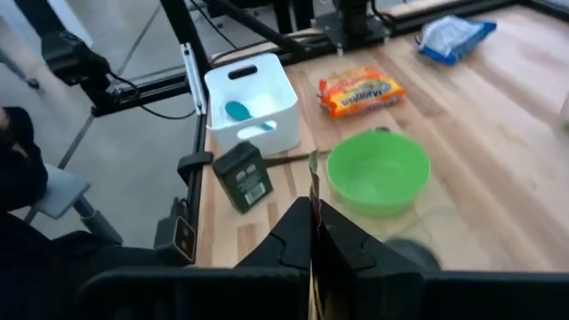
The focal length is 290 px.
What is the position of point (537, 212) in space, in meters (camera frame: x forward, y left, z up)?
(0.313, -0.277, -0.055)

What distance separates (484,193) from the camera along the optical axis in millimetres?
342

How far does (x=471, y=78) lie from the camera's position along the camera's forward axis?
49.7 cm

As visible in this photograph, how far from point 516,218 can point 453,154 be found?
11.0 centimetres

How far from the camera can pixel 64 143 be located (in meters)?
2.266

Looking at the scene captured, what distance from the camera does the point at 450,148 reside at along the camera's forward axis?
0.400 meters

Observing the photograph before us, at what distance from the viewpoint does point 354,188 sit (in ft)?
1.260

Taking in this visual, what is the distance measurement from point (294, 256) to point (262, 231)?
1.032 feet

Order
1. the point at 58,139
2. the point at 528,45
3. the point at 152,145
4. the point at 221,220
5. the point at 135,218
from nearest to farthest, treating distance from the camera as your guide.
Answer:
the point at 221,220 < the point at 528,45 < the point at 135,218 < the point at 152,145 < the point at 58,139

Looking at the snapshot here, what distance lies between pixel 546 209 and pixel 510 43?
394 millimetres

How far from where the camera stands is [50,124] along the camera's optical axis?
255.9cm

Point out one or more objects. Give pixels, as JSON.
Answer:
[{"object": "bag", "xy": [313, 182]}]

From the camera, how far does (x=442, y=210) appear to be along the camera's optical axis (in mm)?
339

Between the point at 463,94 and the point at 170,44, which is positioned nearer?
the point at 463,94

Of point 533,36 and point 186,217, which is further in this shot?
point 533,36

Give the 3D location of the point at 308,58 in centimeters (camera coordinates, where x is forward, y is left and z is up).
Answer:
(66.5, -5.5, 23.9)

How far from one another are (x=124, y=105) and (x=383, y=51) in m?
0.606

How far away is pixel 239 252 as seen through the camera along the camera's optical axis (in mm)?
355
